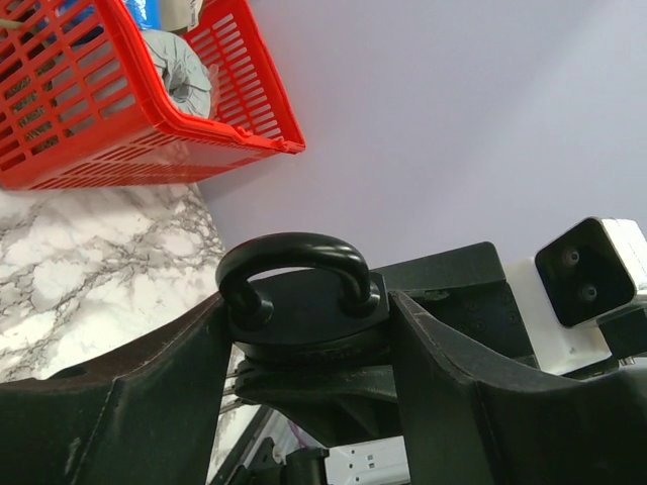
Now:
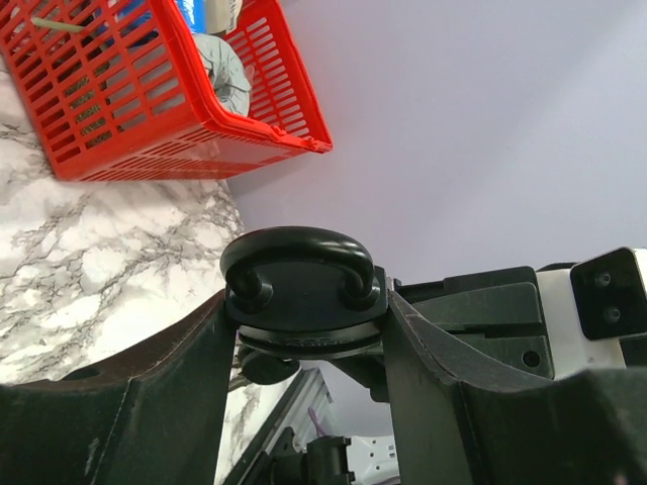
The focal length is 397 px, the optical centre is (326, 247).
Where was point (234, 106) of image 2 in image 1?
[193, 107]
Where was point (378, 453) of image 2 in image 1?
[357, 463]
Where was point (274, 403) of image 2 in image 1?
[252, 415]
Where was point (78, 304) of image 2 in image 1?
[29, 323]
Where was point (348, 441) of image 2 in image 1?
[326, 452]
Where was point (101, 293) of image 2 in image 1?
[56, 310]
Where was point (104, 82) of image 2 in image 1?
[49, 82]
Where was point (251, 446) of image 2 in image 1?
[227, 460]
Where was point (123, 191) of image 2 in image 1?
[81, 199]
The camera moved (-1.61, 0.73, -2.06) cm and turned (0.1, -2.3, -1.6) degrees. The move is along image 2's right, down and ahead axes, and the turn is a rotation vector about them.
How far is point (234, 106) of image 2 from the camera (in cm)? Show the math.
Same point in image 1: (193, 107)
Lens distortion: small
Without the rotation = (193, 107) rotated by (-0.1, 2.3, 1.6) degrees = (214, 106)
Shift in x = 214 - 234 = -20 px
Pixels from centre = 214 - 326 = -112 px
Depth = (focal length * move right - pixels from centre * move ahead) / shift = (397 * (-1.61) - (-112) * (-2.06)) / (-20) = (-639.17 - 230.72) / (-20) = -869.89 / (-20) = 43.5 cm
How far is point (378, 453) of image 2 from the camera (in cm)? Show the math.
Same point in image 1: (357, 463)
Lens distortion: small
Without the rotation = (357, 463) rotated by (-0.1, 2.3, 1.6) degrees = (367, 466)
Shift in y = 466 - 453 = 13 px
Pixels from centre = 466 - 247 = 219 px
Depth = (focal length * move down - pixels from centre * move ahead) / shift = (397 * 0.73 - 219 * (-2.06)) / 13 = (289.81 - (-451.14)) / 13 = 740.95 / 13 = 57.0 cm
